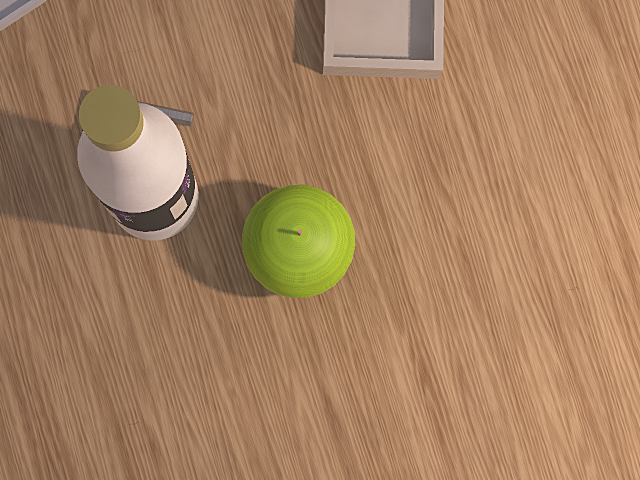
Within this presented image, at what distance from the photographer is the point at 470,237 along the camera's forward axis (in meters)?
0.858

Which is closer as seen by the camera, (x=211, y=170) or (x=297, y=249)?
(x=297, y=249)

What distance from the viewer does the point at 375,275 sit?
85.2cm

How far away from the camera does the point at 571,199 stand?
2.833ft

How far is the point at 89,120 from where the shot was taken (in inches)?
24.58

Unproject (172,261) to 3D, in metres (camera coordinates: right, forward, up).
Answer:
(-0.098, 0.848, -0.014)

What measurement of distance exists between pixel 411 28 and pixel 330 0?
0.061 metres

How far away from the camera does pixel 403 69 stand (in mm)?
851

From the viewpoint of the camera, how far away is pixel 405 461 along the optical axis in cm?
83.5

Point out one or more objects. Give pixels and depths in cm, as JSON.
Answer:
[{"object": "bottle", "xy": [136, 164], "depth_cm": 67.7}]

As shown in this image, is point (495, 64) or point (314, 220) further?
point (495, 64)

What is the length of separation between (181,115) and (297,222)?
0.126 m

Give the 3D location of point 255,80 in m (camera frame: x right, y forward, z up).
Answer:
(-0.044, 0.868, 0.109)

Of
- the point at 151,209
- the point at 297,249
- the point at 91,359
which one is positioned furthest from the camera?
the point at 91,359

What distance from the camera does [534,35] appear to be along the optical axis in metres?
0.879

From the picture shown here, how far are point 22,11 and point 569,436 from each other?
1.523ft

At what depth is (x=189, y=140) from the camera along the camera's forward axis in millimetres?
860

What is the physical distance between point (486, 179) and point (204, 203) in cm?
19.2
